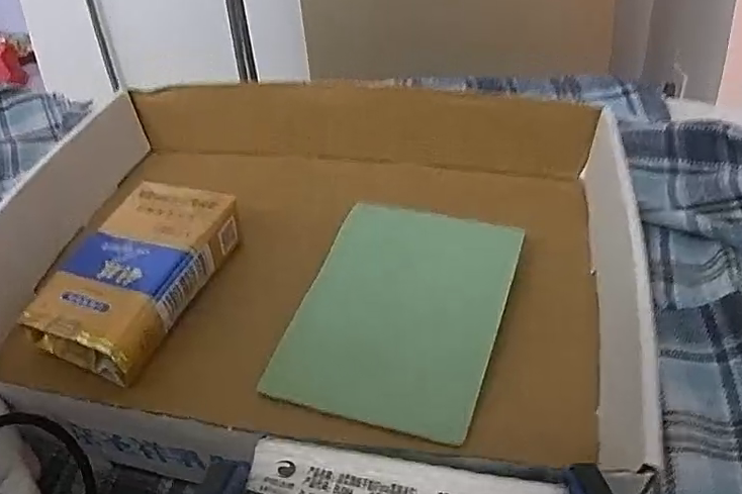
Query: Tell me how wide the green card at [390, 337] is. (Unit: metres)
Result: About 0.069 metres.
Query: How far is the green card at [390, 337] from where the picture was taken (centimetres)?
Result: About 21.0 centimetres.
